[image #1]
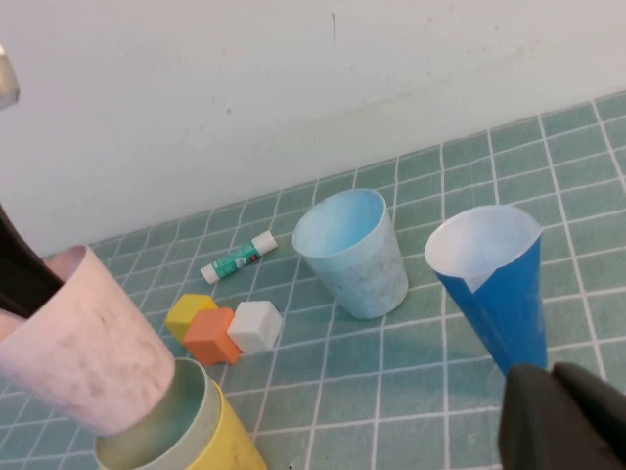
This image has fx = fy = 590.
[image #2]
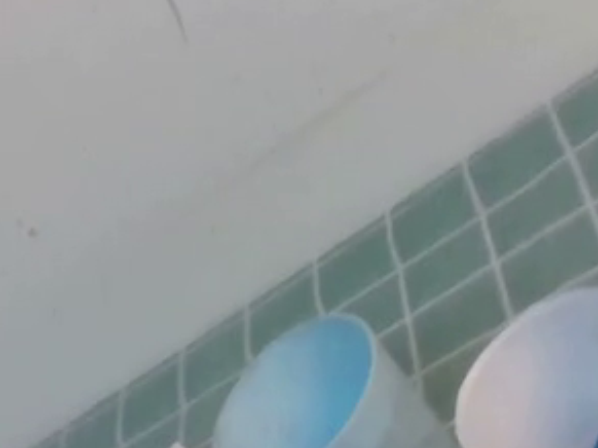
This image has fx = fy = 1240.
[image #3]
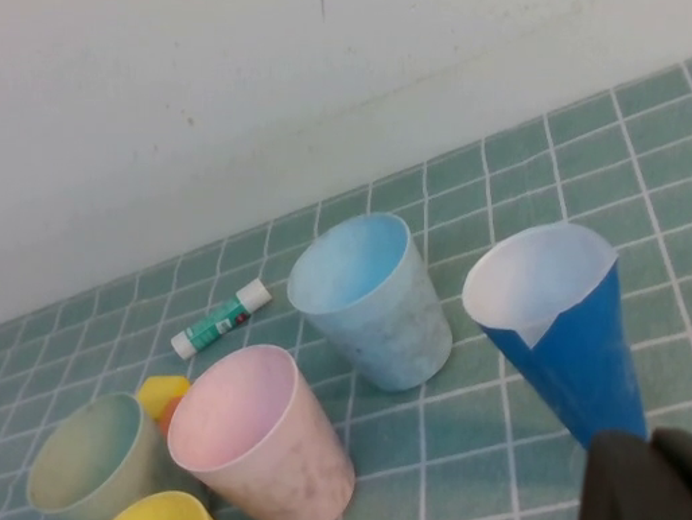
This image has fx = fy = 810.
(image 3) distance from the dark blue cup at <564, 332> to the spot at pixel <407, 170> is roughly 391 mm
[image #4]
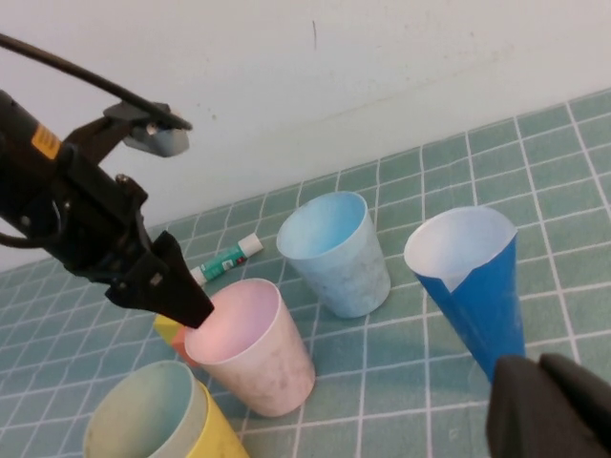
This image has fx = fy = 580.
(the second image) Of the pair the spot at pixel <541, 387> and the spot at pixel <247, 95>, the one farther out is the spot at pixel <247, 95>.
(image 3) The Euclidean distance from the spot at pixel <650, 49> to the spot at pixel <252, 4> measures 289 mm.
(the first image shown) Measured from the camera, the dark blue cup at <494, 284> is 299 mm away.
